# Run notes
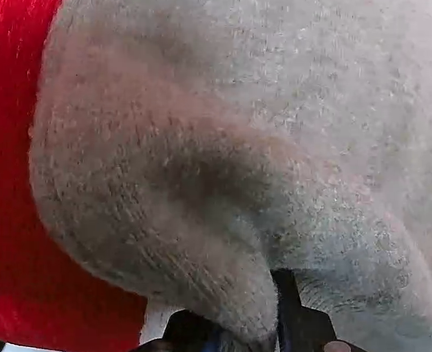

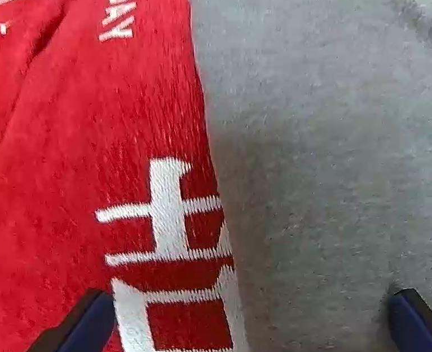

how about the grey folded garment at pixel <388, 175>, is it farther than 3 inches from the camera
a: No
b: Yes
b
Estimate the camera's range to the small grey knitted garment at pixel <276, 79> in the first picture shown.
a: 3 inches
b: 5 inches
b
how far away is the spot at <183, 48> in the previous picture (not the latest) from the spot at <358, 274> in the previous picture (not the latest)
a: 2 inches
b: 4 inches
b
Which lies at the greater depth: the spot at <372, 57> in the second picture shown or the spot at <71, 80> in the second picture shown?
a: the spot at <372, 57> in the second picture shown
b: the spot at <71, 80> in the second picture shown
b
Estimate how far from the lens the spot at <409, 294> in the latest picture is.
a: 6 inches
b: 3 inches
b
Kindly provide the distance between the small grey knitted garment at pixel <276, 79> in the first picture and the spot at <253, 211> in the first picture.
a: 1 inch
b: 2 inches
b
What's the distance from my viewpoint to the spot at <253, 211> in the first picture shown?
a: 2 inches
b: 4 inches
b
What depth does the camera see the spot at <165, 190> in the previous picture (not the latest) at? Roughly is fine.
4 inches.
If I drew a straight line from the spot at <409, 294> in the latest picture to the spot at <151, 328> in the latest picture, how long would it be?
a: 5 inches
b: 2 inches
a
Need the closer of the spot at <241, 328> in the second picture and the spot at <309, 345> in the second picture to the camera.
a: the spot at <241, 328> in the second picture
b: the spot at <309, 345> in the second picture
b
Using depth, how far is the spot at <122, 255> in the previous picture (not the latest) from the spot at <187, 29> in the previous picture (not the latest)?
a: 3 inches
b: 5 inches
a
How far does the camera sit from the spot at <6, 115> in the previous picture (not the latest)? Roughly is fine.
4 inches.
